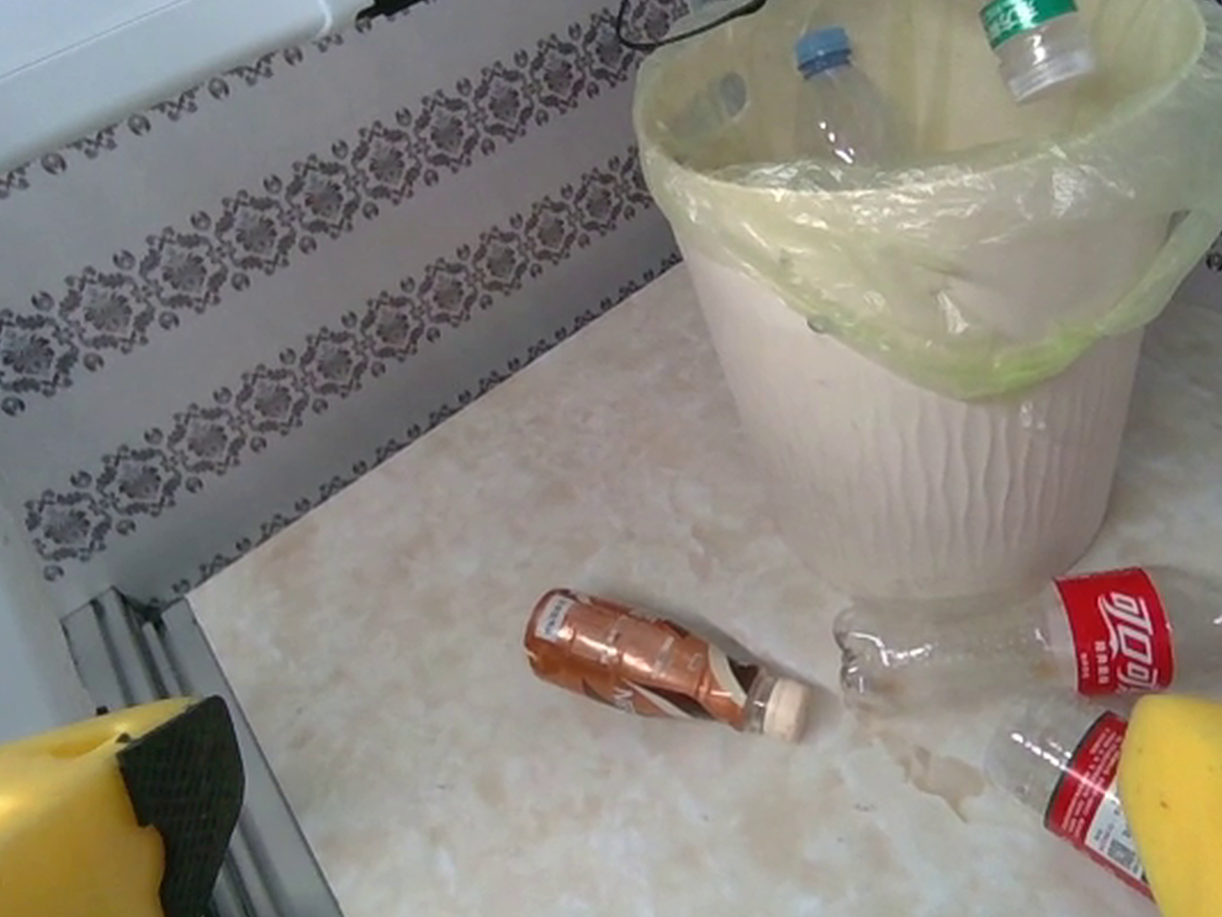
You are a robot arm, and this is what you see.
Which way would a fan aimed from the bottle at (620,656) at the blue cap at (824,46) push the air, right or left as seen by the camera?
right

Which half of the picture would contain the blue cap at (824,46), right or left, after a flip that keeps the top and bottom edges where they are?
left

